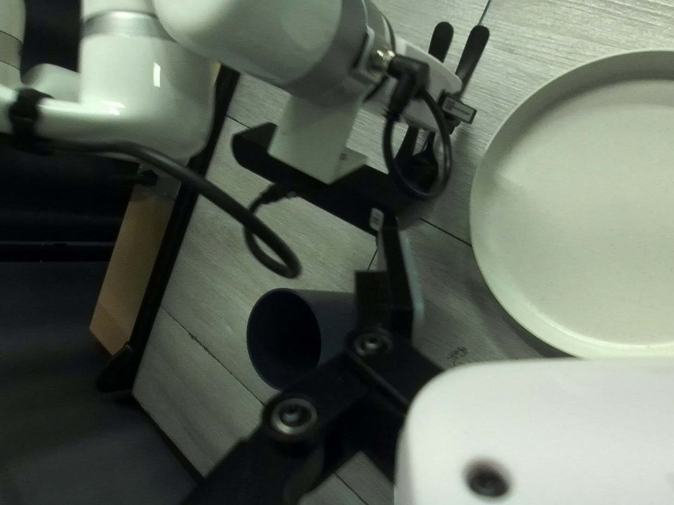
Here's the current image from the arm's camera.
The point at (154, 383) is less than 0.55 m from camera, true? No.
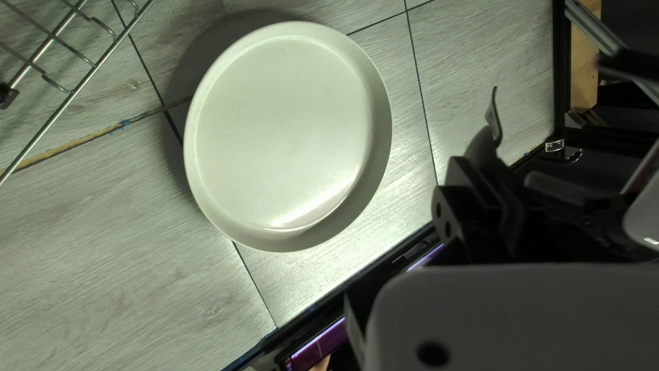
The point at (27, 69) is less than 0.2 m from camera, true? No.
